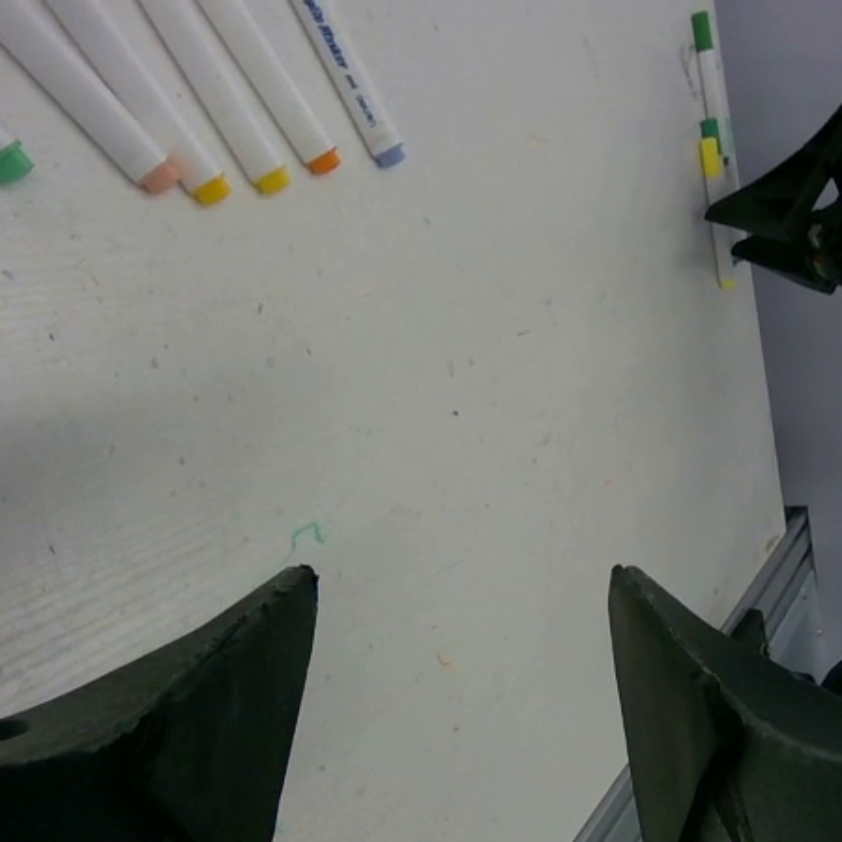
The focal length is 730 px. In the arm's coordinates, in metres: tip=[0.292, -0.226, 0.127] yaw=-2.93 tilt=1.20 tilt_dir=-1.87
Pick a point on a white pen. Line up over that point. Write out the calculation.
White pen: at (188, 55)
Where the gripper would land: (170, 558)
Error right in the image ~ -0.008 m, ignoring height (the point only appears right of the landing spot because of the viewpoint)
Error up in the image ~ 0.157 m
Image right, in the arm's axes = (cos(yaw), sin(yaw)) = (cos(-2.93), sin(-2.93)) = (-0.978, -0.210)
Image up, in the arm's axes = (-sin(yaw), cos(yaw)) = (0.210, -0.978)
Move = error right * image right + error up * image up = -0.008 * (-0.978, -0.210) + 0.157 * (0.210, -0.978) = (0.041, -0.152) m
Target = tip + move = (0.292, -0.226) + (0.041, -0.152) = (0.333, -0.378) m
Distance to move = sqrt(0.041**2 + (-0.152)**2) = 0.157 m
Lined up before moving (within 0.02 m)? 0.157 >= 0.02, so no
